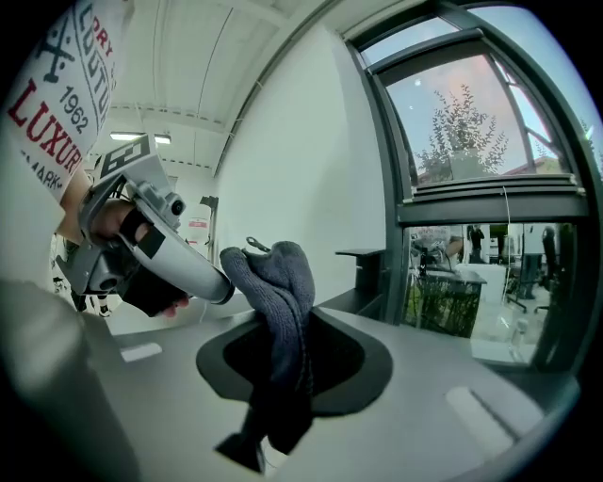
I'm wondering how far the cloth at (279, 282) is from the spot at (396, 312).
approximately 26.2 in
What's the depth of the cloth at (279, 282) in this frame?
approximately 3.8 in
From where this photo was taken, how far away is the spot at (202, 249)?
approximately 55.9 in
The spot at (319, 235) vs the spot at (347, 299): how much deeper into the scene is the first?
approximately 8.9 in
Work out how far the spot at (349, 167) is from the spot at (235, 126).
approximately 102.5 in
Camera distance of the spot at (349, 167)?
approximately 12.6 in
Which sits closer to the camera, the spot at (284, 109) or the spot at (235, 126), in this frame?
the spot at (284, 109)
